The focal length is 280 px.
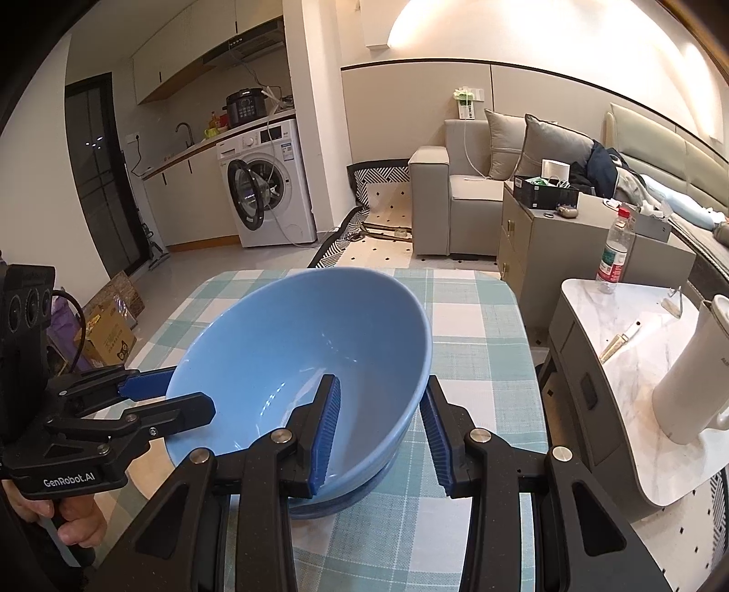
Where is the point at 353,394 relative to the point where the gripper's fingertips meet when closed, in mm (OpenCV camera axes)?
(-17, 17, 54)

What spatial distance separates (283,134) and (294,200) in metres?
0.434

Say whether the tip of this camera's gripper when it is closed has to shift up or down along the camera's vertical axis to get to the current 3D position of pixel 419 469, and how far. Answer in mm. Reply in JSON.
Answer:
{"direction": "down", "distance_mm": 116}

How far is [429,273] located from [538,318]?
1.703ft

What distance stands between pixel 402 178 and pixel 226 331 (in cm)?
199.3

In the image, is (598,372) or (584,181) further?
(584,181)

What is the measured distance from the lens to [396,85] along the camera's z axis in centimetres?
143.0

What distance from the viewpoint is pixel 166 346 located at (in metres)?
0.424

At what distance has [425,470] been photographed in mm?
241

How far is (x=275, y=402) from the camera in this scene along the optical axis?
194mm

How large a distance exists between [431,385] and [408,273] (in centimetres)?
42.3

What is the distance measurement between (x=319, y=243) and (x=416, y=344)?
1.724 m

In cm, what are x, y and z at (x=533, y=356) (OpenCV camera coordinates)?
(54.8, 14.7, 86.6)

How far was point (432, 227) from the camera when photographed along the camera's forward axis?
1.323 meters

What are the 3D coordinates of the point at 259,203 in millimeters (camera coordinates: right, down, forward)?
(-651, -611, 1349)

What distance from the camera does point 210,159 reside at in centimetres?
152.3

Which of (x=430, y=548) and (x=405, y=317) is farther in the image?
(x=430, y=548)

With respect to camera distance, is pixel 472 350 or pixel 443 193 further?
pixel 443 193

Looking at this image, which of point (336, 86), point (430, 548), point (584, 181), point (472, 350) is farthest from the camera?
point (336, 86)

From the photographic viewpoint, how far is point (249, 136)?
1.319 meters

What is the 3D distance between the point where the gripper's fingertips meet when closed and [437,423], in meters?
0.043

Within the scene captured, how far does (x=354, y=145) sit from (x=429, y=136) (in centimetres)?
55.8

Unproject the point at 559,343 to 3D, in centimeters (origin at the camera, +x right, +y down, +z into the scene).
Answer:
(46.0, 7.3, 59.8)

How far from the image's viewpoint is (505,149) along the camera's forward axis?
51.73 inches

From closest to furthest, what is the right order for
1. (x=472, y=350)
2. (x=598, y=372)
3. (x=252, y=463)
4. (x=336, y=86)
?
(x=252, y=463) < (x=472, y=350) < (x=598, y=372) < (x=336, y=86)

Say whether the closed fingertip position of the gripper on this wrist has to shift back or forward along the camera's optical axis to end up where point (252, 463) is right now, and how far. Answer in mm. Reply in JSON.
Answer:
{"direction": "back", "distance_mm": 64}

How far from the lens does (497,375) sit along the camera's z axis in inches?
12.61
